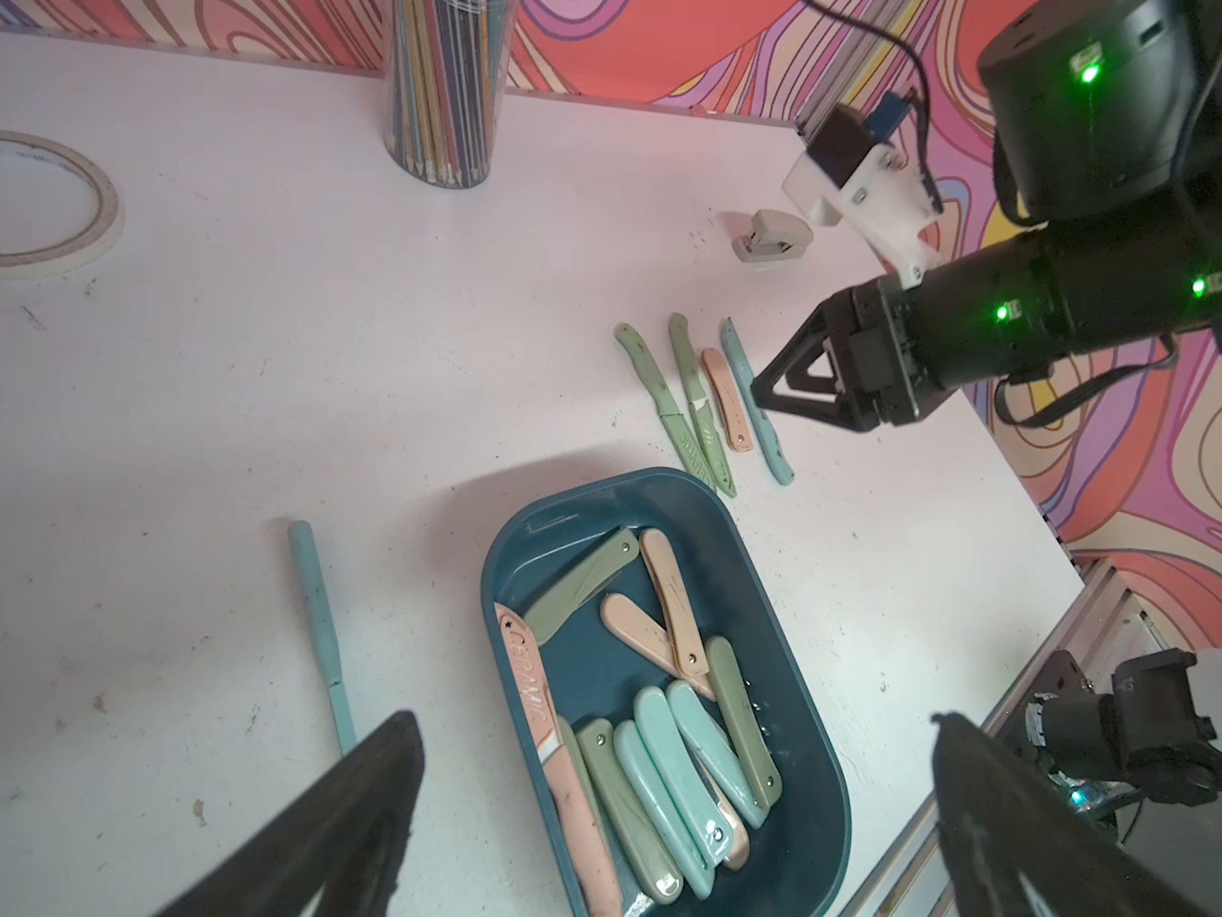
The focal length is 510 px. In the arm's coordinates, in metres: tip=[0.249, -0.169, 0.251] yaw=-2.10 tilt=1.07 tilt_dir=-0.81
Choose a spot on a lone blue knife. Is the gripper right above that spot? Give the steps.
Lone blue knife: pixel (319, 620)
Where the gripper would land: (476, 764)
Gap right in the image: about -0.090 m
Gap up in the image: about 0.059 m
Image right, in the arm's axes = (cos(yaw), sin(yaw)) = (cos(-2.10), sin(-2.10)) = (-0.505, -0.863)
Image up, in the arm's axes = (-sin(yaw), cos(yaw)) = (0.863, -0.505)
Move = gap right * image right + gap up * image up = -0.090 * (-0.505, -0.863) + 0.059 * (0.863, -0.505) = (0.096, 0.048) m
Target = tip + move = (0.249, -0.169) + (0.096, 0.048) = (0.345, -0.121) m
Distance to move = sqrt(0.096^2 + 0.048^2) = 0.107 m
Lined up (within 0.02 m)? 0.107 >= 0.02, so no
